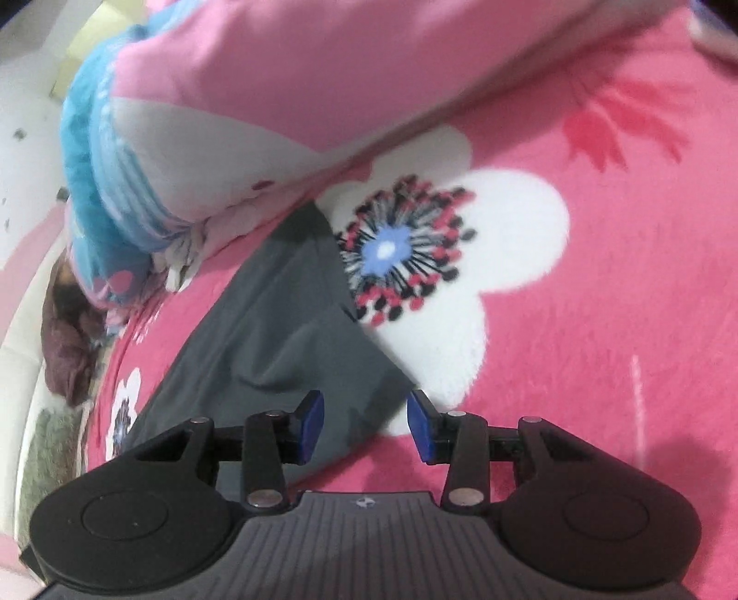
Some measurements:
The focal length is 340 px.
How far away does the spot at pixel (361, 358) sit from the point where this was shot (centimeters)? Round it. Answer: 20 cm
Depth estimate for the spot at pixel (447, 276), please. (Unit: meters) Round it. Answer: 0.19 m
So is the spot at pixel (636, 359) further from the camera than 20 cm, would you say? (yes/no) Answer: No
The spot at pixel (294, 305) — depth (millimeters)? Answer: 262 mm
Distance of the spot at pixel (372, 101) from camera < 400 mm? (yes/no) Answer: Yes
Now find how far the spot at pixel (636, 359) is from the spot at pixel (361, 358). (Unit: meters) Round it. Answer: 0.14 m
